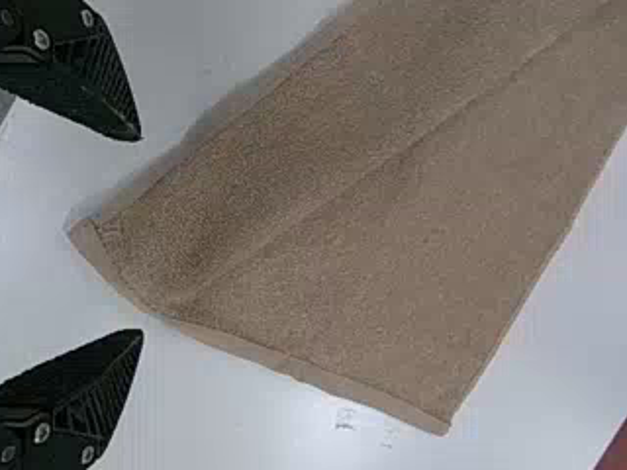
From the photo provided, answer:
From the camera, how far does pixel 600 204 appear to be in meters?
0.38

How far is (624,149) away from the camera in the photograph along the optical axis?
0.37 metres

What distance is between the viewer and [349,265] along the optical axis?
298mm

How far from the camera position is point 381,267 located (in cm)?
30.8

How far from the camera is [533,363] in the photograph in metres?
0.39

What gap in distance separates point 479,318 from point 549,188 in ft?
0.40

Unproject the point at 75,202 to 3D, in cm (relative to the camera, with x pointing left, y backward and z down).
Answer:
(12.8, -22.6, -1.8)

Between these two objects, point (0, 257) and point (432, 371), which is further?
point (432, 371)

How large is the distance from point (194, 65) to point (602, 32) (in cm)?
31.3

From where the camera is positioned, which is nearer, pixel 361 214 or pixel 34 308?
pixel 34 308

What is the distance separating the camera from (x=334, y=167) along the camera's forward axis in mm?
277

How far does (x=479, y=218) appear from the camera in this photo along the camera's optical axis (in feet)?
1.09

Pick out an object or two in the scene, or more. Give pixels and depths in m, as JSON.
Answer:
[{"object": "towel", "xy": [353, 235], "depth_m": 0.294}]

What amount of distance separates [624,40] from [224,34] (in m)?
0.32

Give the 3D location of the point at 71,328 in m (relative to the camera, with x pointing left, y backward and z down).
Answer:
(0.138, -0.239, 0.053)

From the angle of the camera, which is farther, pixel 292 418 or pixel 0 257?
pixel 292 418

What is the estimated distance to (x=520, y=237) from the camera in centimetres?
35.0

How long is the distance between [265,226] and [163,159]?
0.07 m
